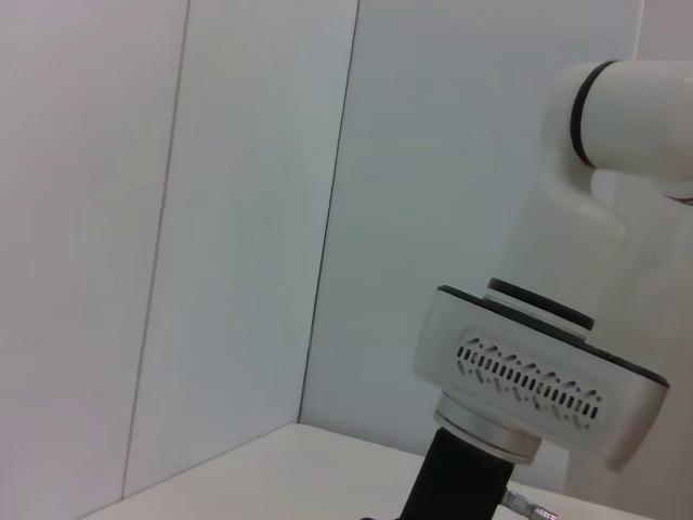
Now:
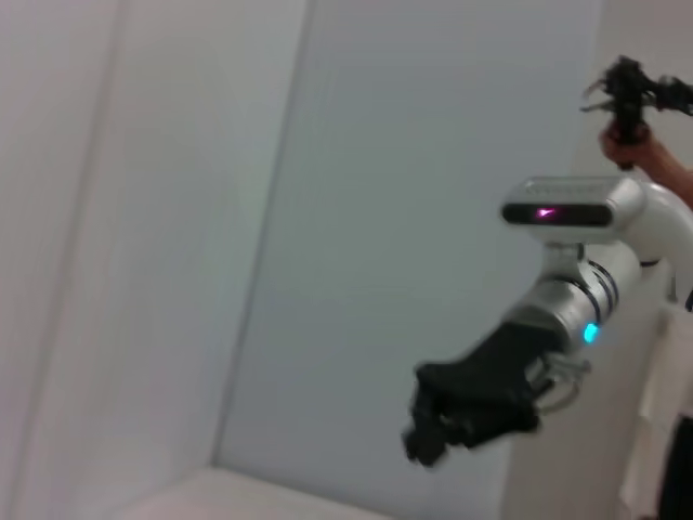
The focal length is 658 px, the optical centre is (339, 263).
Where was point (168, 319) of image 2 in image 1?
[246, 280]
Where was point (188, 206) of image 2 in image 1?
[259, 177]
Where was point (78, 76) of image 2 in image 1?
[158, 65]
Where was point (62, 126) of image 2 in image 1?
[147, 110]
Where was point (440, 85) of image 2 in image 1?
[494, 47]
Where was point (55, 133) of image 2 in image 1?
[142, 117]
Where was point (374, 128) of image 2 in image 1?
[431, 95]
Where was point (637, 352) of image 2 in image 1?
out of view
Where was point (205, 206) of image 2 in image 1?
[274, 177]
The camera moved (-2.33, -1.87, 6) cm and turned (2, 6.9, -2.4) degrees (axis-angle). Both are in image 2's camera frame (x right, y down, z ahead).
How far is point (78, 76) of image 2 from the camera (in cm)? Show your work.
Match in image 1: (158, 65)
Lens distortion: small
Without the rotation = (158, 65) rotated by (-2, -6.9, 2.4) degrees = (80, 73)
Parallax in y = 73 - 76 = -3 px, too small to triangulate
Depth ~ 53.1 cm
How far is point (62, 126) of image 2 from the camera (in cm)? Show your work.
Match in image 1: (147, 110)
Lens distortion: small
Without the rotation = (147, 110) rotated by (-2, -6.9, 2.4) degrees = (66, 118)
Parallax in y = 118 - 126 = -8 px, too small to triangulate
Depth ~ 52.3 cm
